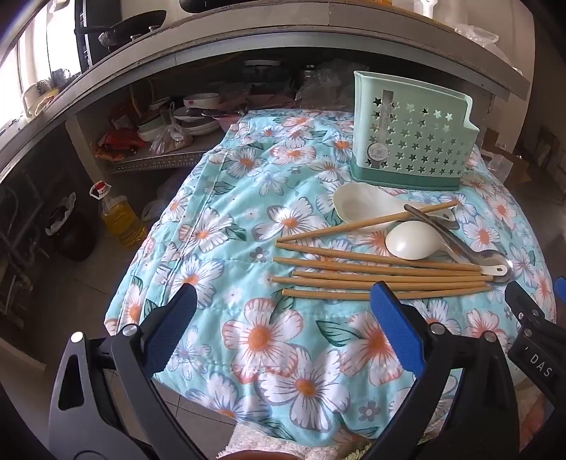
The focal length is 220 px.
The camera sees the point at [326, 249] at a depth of 8.0 in.
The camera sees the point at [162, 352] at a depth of 2.6 in.
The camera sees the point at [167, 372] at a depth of 5.2 in.
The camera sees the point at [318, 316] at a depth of 6.5 in.
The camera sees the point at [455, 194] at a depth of 9.6 in.
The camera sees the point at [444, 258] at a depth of 7.4 in.
